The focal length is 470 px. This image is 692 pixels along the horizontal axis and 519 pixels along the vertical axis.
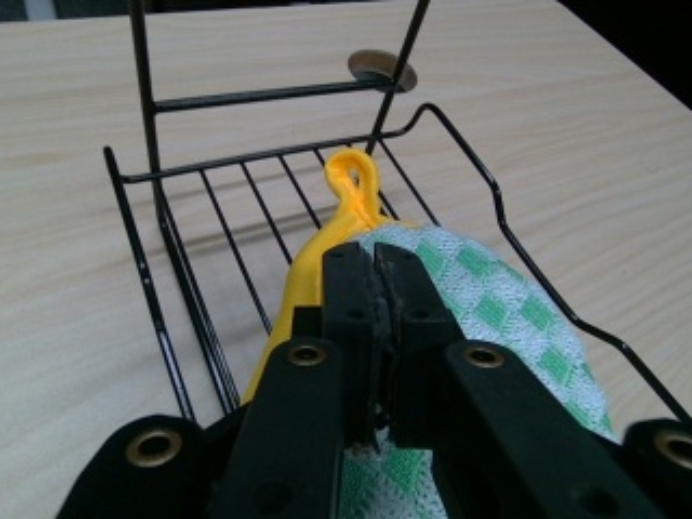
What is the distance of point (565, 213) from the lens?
0.929 ft

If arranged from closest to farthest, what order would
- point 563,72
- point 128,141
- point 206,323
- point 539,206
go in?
point 206,323 < point 128,141 < point 539,206 < point 563,72

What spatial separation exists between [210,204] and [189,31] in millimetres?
147

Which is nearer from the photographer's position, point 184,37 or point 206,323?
point 206,323

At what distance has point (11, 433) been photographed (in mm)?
152

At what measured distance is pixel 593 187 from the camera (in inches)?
12.00

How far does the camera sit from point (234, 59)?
0.295m

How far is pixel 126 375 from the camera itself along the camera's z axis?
172 millimetres

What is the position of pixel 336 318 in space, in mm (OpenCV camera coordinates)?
(-2, 10, 82)

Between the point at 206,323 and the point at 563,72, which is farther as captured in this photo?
the point at 563,72

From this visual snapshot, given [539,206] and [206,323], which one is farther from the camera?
[539,206]

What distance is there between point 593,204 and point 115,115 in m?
0.282

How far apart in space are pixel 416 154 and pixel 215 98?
14.3cm

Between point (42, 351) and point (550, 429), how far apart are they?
17.8cm

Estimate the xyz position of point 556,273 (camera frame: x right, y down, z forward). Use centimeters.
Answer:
(11.2, 0.7, 25.3)

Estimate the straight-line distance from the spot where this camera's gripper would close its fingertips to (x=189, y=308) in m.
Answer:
0.104

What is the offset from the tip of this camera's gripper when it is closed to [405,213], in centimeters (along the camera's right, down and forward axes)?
(2.7, -3.2, 13.9)

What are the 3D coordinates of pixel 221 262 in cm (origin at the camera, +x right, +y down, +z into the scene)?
(-5.6, 0.1, 20.9)

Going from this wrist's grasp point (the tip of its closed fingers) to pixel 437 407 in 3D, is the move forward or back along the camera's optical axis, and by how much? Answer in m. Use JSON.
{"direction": "back", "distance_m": 0.035}

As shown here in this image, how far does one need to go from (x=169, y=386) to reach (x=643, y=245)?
0.271 metres

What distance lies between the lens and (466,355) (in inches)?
2.91

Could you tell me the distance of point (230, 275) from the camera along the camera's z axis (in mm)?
206

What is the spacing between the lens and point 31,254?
0.620 ft

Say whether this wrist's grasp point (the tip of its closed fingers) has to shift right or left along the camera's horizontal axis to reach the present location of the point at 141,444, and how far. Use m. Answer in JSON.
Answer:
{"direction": "left", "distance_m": 0.031}

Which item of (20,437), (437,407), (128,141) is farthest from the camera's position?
(128,141)

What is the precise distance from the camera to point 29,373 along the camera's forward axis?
16.4 centimetres

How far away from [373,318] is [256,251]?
142 mm
